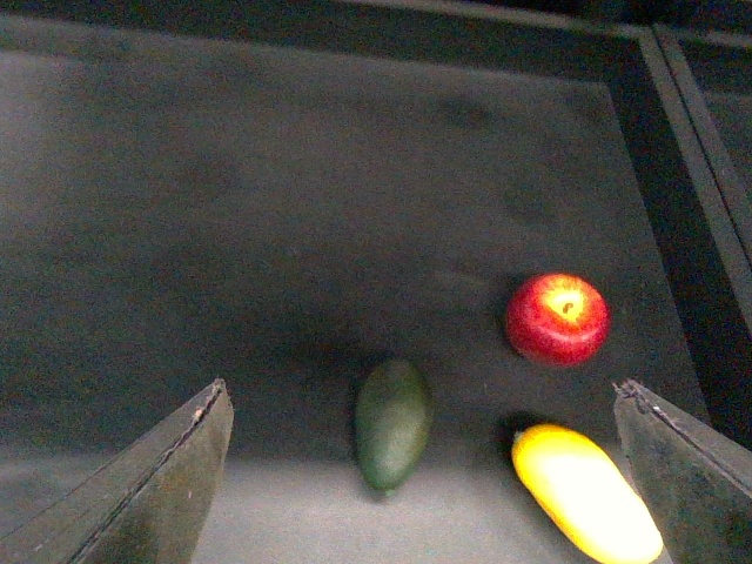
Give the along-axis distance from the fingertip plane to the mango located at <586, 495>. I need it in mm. It's 128 mm.
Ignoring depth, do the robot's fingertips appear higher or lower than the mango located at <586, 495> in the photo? In the photo, the robot's fingertips appear higher than the mango located at <586, 495>.
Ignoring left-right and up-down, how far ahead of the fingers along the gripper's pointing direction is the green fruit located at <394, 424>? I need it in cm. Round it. Approx. 16 cm.
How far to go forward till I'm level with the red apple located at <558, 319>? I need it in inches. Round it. The red apple located at <558, 319>: 9 in.
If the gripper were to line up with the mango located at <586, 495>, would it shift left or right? The answer is right.
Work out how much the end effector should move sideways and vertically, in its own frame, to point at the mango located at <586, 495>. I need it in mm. To line the gripper up with the mango located at <586, 495> in its own frame, it should move 135 mm to the right and 211 mm down.
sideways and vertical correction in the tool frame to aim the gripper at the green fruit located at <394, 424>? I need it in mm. Go 4 mm to the right and 175 mm down.
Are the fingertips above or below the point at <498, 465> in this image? In the image, the fingertips are above the point at <498, 465>.
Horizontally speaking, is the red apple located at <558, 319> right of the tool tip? Yes.
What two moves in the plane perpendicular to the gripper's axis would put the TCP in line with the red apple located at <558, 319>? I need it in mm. The sideways and vertical offset from the gripper's axis to the red apple located at <558, 319> is 132 mm to the right and 132 mm down.
